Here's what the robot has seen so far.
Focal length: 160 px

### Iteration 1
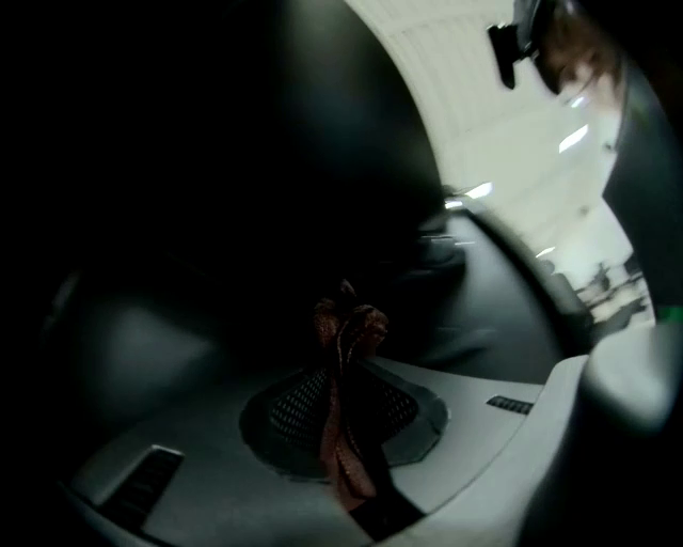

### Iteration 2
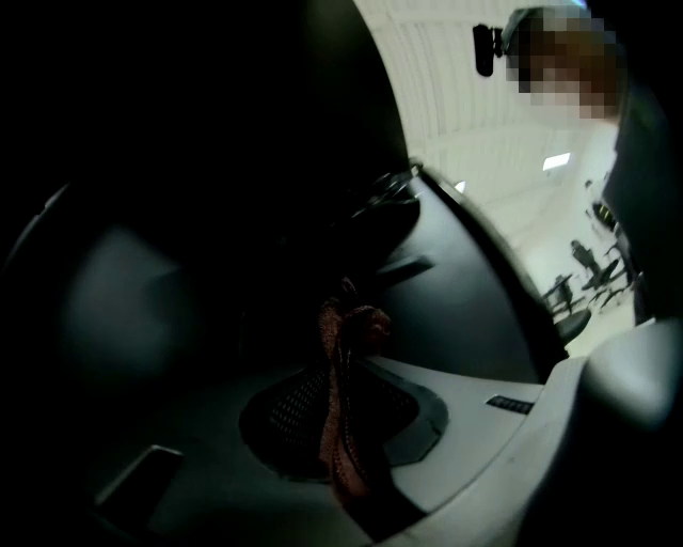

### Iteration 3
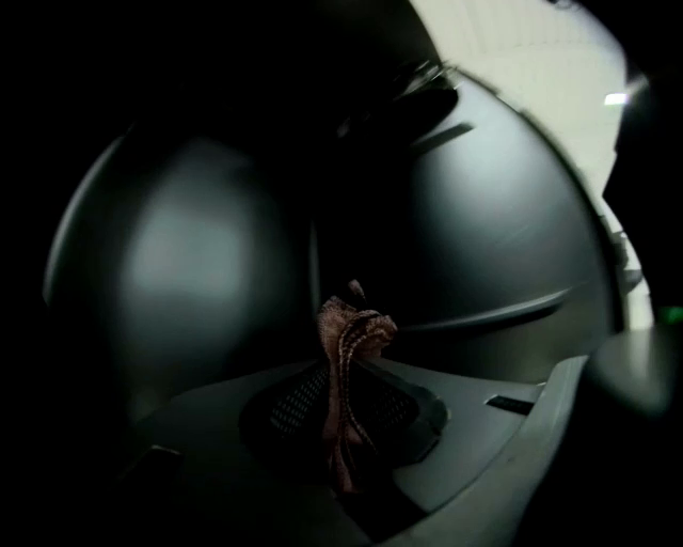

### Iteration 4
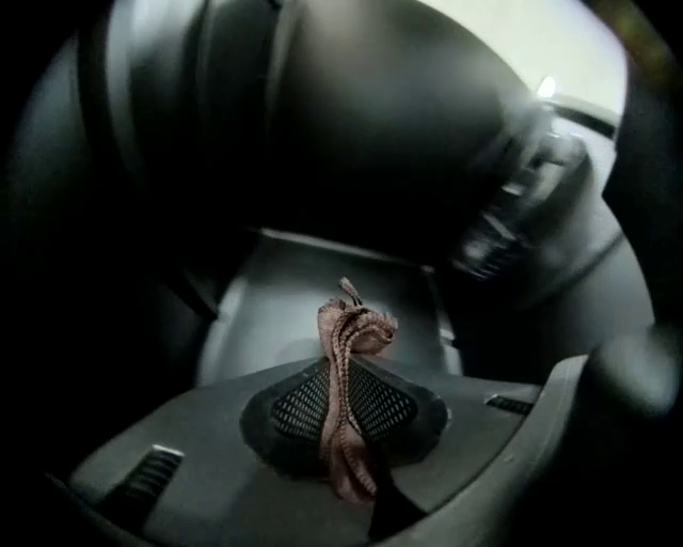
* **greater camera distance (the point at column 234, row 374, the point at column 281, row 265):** the point at column 281, row 265
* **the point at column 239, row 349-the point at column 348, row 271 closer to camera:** the point at column 239, row 349
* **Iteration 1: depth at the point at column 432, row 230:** 17.7cm
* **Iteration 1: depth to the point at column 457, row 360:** 10.8cm
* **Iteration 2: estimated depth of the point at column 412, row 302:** 14.9cm
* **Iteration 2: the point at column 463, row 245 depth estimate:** 15.3cm
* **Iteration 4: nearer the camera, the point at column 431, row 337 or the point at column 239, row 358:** the point at column 239, row 358
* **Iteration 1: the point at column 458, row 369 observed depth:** 10.4cm
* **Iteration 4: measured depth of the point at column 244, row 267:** 18.1cm
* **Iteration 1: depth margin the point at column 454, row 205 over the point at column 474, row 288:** 6.9cm
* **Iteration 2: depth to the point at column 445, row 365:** 11.2cm
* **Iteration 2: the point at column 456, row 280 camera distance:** 14.0cm
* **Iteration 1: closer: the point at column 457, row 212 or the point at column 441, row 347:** the point at column 441, row 347
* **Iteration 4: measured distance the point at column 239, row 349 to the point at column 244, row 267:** 9.7cm
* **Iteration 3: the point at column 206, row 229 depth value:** 13.8cm
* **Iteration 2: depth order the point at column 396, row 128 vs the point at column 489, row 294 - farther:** the point at column 396, row 128
